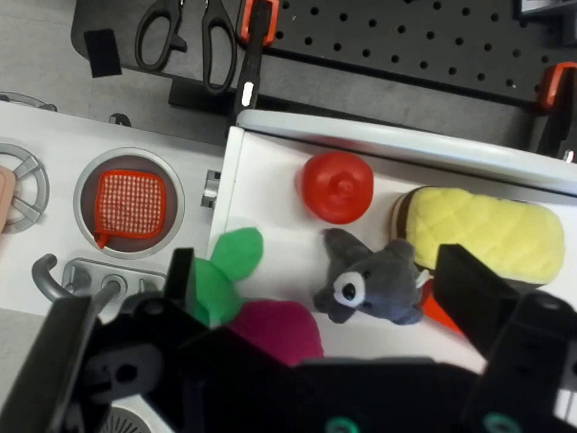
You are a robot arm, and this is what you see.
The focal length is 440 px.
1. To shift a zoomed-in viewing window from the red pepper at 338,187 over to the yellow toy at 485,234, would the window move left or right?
right
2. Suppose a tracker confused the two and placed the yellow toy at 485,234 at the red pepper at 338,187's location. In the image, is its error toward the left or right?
left
